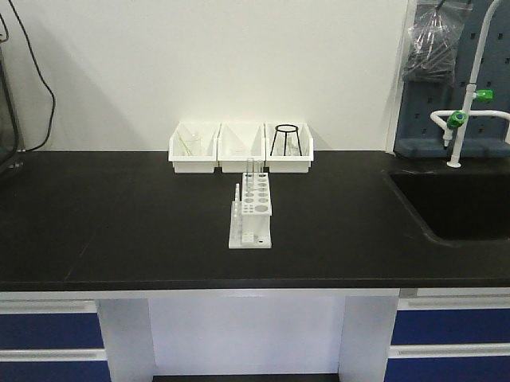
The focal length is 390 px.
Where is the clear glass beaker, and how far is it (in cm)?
(190, 134), 145.1 cm
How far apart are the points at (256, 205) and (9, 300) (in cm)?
59.6
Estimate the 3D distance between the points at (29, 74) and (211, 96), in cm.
64.7
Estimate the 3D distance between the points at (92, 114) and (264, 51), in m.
0.679
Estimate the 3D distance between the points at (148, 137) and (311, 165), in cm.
62.2
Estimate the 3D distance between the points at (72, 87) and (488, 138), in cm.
151.9
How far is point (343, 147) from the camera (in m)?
1.487
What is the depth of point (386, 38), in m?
1.348
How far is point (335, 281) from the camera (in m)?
0.839
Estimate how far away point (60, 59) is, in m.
1.366
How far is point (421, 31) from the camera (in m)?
1.270
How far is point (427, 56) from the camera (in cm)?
128.7
